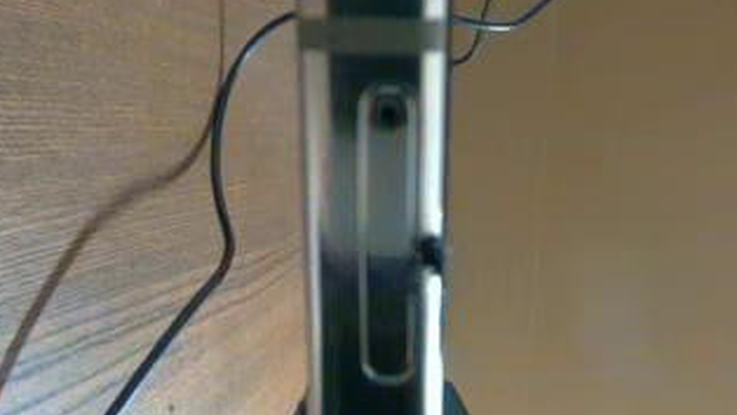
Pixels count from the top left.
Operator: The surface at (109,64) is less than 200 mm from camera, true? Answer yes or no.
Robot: No.
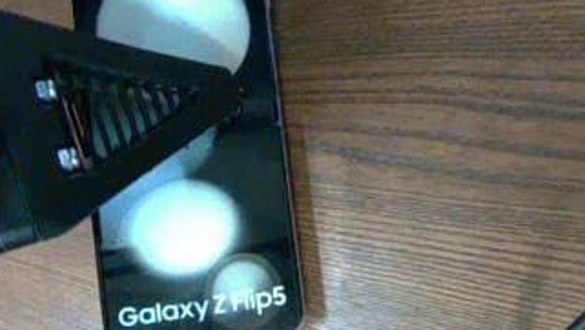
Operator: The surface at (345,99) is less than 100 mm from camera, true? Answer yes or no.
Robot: No.
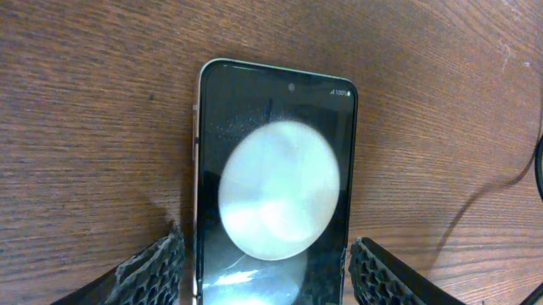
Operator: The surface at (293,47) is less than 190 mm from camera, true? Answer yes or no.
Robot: Yes.
